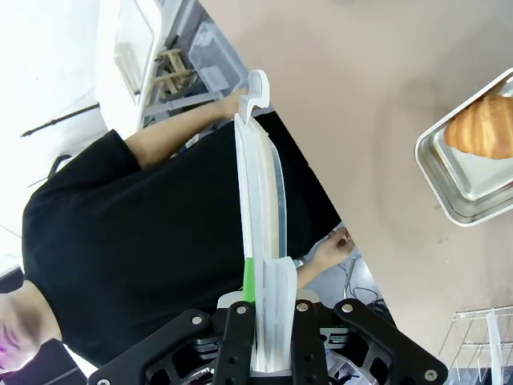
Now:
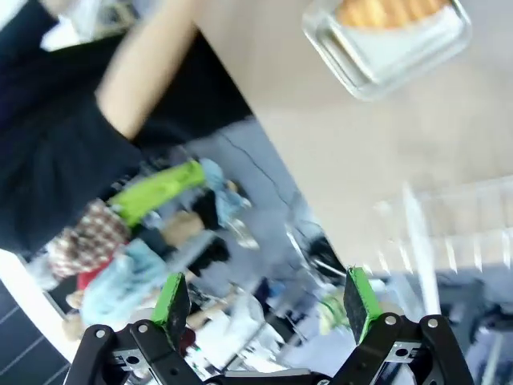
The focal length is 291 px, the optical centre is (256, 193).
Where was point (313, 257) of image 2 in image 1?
hidden
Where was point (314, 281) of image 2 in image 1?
hidden
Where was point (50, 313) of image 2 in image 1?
hidden
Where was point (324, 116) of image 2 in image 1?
[417, 231]
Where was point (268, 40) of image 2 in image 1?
[365, 148]
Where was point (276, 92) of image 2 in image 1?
[368, 201]
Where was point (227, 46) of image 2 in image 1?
[316, 145]
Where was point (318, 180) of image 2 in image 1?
[401, 287]
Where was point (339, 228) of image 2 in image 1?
[414, 329]
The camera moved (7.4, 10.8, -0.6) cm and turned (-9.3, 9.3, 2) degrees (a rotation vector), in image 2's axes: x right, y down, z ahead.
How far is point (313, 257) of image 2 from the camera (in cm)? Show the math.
Same point in image 1: hidden, so can't triangulate
Depth ≈ 206.9 cm
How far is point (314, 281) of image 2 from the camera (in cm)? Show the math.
Same point in image 1: hidden, so can't triangulate
Depth ≈ 226.6 cm
